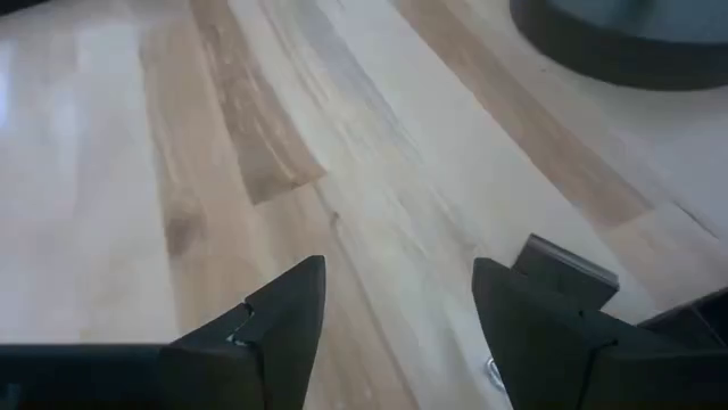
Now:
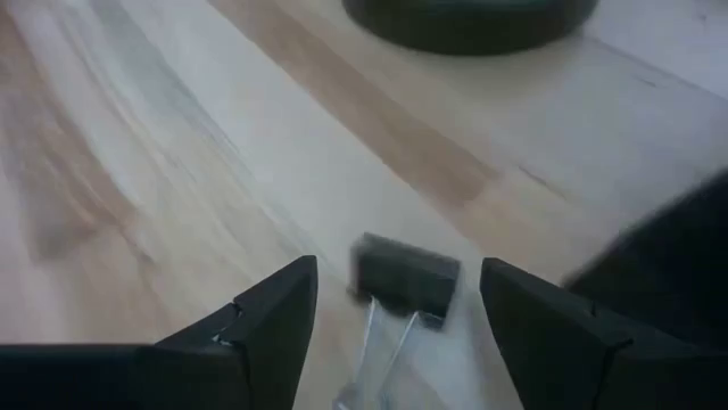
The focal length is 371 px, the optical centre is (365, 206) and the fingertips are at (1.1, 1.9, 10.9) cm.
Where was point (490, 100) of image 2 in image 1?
[647, 132]
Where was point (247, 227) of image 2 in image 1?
[418, 204]
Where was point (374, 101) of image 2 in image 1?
[532, 112]
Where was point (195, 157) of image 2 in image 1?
[373, 136]
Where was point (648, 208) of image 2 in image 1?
out of view
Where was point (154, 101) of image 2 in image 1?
[337, 81]
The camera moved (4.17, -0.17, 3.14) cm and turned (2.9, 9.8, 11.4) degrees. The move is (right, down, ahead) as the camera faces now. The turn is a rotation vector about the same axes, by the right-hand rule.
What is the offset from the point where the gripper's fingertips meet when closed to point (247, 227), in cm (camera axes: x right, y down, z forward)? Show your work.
In image 1: (418, 204)
Lens distortion: small
Corrected for the turn = (418, 204) rotated by (-2.9, -9.8, -11.4) degrees = (355, 219)
Disparity in x = 355 - 247 = 108 px
Pixels from centre = 355 - 365 = -10 px
Depth = (focal length * move right - pixels from centre * move ahead) / disparity = (371 * 4.17 - (-10) * 3.14) / 108 = (1547.07 - (-31.4)) / 108 = 1578.47 / 108 = 14.6 cm
Right of the camera = (x - centre x) * depth / focal length = (247 - 365) * 14.6 / 371 = -4.6 cm
Down from the camera = (y - centre y) * depth / focal length = (227 - 206) * 14.6 / 371 = 0.8 cm
From the fingertips = (right, down, depth) - fingertips = (-4.6, 0.8, 14.6) - (1.1, 1.9, 10.9) = (-5.7, -1.1, 3.7) cm
Between the fingers? no
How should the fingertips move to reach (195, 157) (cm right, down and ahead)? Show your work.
In image 1: (373, 136)
Lens distortion: small
Corrected for the turn = (373, 136) rotated by (-2.9, -9.8, -11.4) degrees = (297, 160)
Disparity in x = 297 - 195 = 102 px
Pixels from centre = 297 - 365 = -68 px
Depth = (focal length * move right - pixels from centre * move ahead) / disparity = (371 * 4.17 - (-68) * 3.14) / 102 = (1547.07 - (-213.52)) / 102 = 1760.59 / 102 = 17.3 cm
Right of the camera = (x - centre x) * depth / focal length = (195 - 365) * 17.3 / 371 = -7.9 cm
Down from the camera = (y - centre y) * depth / focal length = (157 - 206) * 17.3 / 371 = -2.3 cm
From the fingertips = (right, down, depth) - fingertips = (-7.9, -2.3, 17.3) - (1.1, 1.9, 10.9) = (-9.0, -4.2, 6.4) cm
Between the fingers? no
